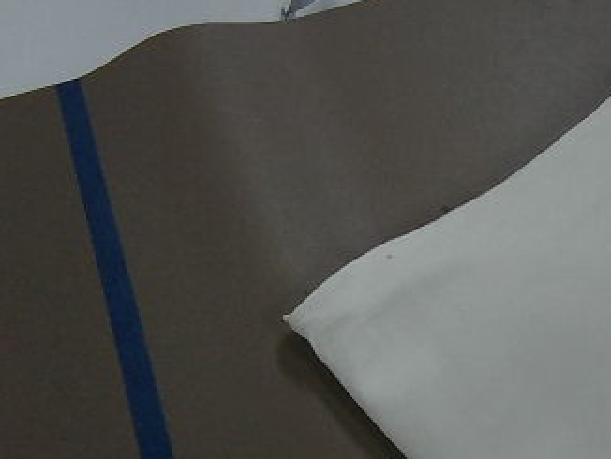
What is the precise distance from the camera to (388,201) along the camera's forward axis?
0.326 m

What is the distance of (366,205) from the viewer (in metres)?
0.326

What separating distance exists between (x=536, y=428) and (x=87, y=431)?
0.473ft

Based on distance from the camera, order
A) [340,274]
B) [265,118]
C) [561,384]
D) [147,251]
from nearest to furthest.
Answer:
[561,384] → [340,274] → [147,251] → [265,118]

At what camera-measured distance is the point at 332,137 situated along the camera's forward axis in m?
0.346

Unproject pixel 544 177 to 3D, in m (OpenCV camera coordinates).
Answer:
(0.090, -0.020, 0.321)

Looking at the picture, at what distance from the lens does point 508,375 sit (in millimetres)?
280

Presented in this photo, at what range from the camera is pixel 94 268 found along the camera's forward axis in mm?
322

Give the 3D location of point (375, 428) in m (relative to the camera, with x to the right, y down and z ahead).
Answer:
(0.023, 0.064, 0.278)

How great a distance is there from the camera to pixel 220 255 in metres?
0.320

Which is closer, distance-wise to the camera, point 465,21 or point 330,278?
point 330,278

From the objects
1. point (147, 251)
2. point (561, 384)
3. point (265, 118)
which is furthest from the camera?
point (265, 118)

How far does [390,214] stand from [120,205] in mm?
101

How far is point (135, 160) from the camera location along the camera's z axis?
13.72 inches

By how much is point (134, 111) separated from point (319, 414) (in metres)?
0.153

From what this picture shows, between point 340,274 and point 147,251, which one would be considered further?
point 147,251

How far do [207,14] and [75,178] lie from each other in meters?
0.233

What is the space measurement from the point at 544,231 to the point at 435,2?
127 mm

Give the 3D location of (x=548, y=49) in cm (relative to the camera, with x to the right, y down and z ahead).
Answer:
(10.2, -7.6, 36.2)

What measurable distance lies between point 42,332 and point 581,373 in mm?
184

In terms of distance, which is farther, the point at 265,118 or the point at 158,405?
the point at 265,118

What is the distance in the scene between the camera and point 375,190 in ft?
1.081

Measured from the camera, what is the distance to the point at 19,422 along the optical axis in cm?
29.1
